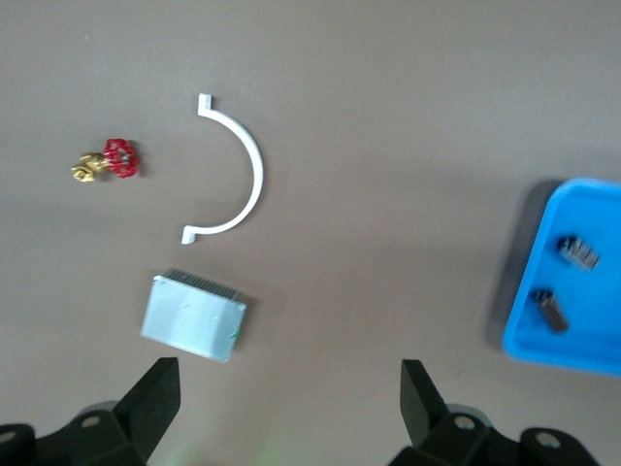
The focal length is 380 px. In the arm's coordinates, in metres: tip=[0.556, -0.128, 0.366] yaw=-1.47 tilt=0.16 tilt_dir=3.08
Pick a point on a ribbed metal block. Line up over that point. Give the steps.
Ribbed metal block: at (194, 316)
Going straight down, the gripper lands at: (312, 217)
Error right in the picture: about -0.168 m
Error up in the picture: about -0.133 m
Picture right, in the arm's axes = (cos(yaw), sin(yaw)) = (cos(-1.47), sin(-1.47)) = (0.101, -0.995)
Picture up, in the arm's axes = (-sin(yaw), cos(yaw)) = (0.995, 0.101)
Move = error right * picture right + error up * picture up = -0.168 * (0.101, -0.995) + (-0.133) * (0.995, 0.101) = (-0.149, 0.154) m
Goal = tip + move = (0.556, -0.128) + (-0.149, 0.154) = (0.407, 0.026) m
Distance to move = sqrt((-0.149)^2 + 0.154^2) = 0.214 m
Lined up to begin with (within 0.02 m)? 0.214 >= 0.02, so no
